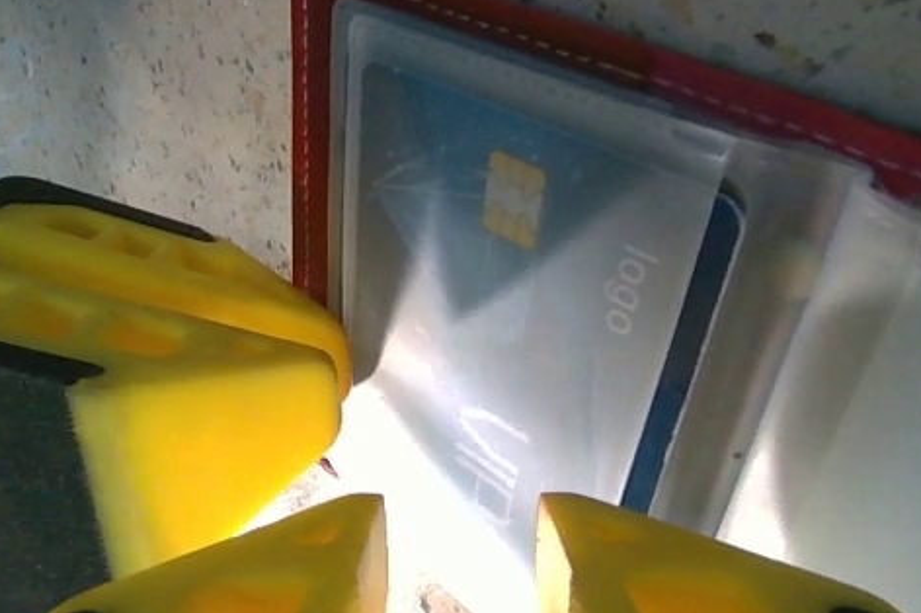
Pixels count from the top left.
On the wrist cam picture, the blue chip card at 508,289 is away from where the fingers aim, vertically, by 2.4 centimeters up.
Relative to the camera, the blue chip card at 508,289 sits at a depth of 9.9 centimeters.
The lateral offset of the blue chip card at 508,289 from the gripper fingertips is 0.6 centimeters right.
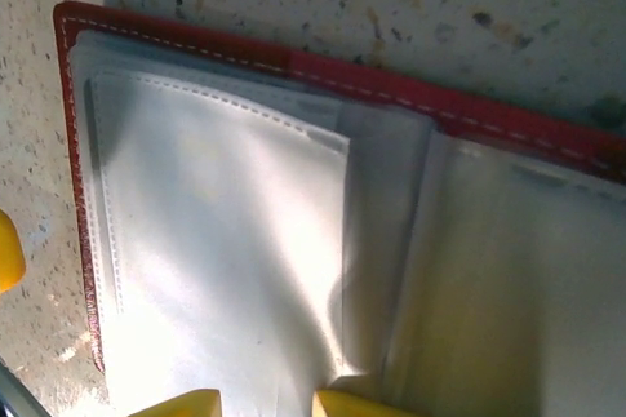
On the wrist cam picture, the pocket leaf at 220,235 is away from where the fingers aim, vertically, by 3.1 centimeters up.
Relative to the camera, the pocket leaf at 220,235 sits at a depth of 9.1 centimeters.
The lateral offset of the pocket leaf at 220,235 from the gripper fingertips is 0.9 centimeters left.
